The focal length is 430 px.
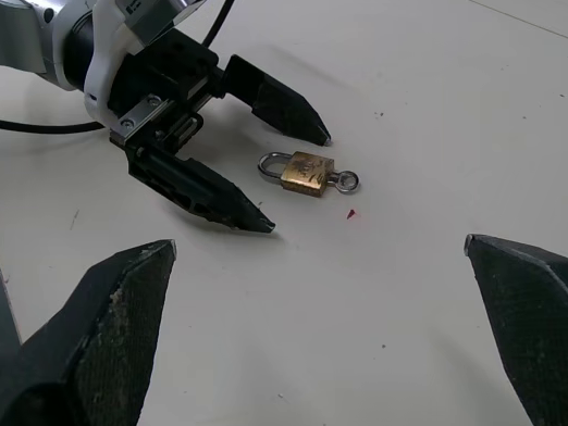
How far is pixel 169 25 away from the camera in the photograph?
18.1 cm

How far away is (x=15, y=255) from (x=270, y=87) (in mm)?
166

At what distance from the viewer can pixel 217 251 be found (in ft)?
0.695

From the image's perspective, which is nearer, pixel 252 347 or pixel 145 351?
pixel 145 351

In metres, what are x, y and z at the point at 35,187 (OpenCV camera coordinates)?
(-0.149, -0.015, 0.254)

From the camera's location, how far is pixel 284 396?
166 millimetres

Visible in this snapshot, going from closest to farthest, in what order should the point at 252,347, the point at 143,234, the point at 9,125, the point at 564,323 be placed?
the point at 564,323, the point at 252,347, the point at 143,234, the point at 9,125

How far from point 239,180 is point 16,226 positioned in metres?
0.128

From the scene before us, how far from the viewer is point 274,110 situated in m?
0.252

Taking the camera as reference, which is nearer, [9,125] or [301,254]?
[301,254]

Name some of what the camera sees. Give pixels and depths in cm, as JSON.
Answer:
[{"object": "padlock", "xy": [309, 172], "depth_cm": 22.9}]

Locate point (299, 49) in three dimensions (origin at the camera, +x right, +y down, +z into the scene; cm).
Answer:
(1.2, -12.1, 31.5)

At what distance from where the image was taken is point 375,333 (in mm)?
176

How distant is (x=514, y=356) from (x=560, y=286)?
0.84 inches

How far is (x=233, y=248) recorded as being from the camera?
8.36 inches

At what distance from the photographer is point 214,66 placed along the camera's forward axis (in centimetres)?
23.6

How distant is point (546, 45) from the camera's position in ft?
0.953

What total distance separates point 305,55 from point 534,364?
0.899 ft
